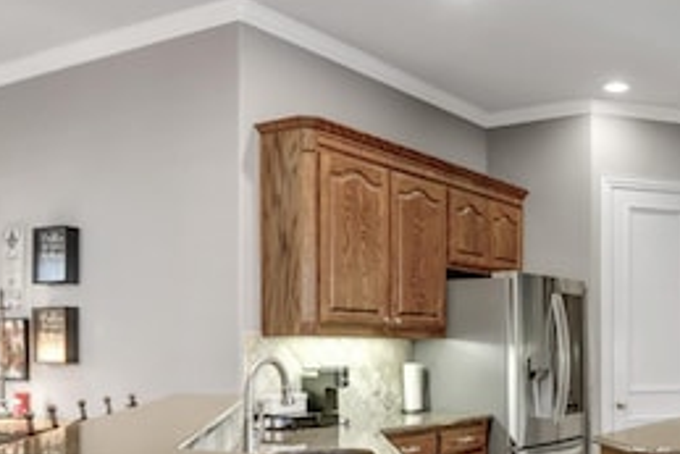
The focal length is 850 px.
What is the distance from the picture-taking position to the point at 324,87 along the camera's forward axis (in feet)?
15.7

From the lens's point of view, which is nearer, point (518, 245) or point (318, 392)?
point (318, 392)

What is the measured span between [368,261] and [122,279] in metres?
1.28

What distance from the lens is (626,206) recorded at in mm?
5548

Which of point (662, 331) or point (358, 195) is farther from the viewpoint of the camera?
point (662, 331)

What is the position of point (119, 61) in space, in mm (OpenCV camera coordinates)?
(-1079, -817, 4924)

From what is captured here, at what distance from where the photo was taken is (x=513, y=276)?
15.6ft

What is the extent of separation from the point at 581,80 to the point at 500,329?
1.65 metres

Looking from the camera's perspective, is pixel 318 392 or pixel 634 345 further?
pixel 634 345

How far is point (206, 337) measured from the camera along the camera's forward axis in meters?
4.31

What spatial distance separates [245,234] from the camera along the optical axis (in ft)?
14.1

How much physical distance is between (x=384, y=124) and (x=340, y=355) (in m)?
1.40

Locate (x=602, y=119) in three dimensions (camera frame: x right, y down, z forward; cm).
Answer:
(175, -73, 558)

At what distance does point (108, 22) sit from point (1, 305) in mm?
1790

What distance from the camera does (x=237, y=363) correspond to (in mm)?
4189

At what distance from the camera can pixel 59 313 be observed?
16.3ft

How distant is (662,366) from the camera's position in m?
5.45

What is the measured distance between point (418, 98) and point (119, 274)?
204cm

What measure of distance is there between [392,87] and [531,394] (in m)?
1.99

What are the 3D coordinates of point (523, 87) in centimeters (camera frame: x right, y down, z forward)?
(117, -87, 540)

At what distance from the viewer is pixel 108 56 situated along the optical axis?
16.3 feet
